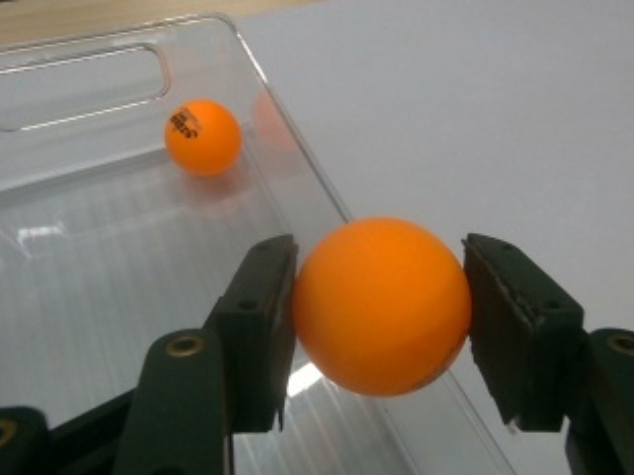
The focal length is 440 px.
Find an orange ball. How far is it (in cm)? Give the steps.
Location: (202, 130)
Opposite edges: (168, 120), (236, 153)
Apparent size = √((236 - 168)² + (153 - 120)²) = 76 px
Real size ≈ 3.7 cm
Depth = focal length · real size / apparent size = 440 · 3.7 / 76 = 21.4 cm
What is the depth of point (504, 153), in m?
0.297
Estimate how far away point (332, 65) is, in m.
0.321
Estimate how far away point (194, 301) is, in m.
0.217
